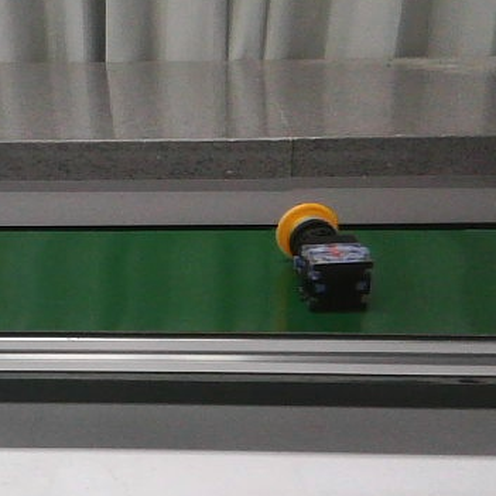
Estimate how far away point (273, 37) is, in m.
1.206
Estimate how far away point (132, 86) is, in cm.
125.2
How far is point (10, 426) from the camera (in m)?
0.400
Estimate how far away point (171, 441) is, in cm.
38.5
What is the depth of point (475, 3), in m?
1.194
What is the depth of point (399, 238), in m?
0.466
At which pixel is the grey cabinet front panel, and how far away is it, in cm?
(353, 207), 68.0 cm
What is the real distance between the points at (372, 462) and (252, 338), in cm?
9.2
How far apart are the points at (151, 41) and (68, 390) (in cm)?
97.7
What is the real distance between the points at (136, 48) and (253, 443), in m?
1.006
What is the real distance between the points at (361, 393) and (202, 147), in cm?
31.3
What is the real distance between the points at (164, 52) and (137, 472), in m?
1.038
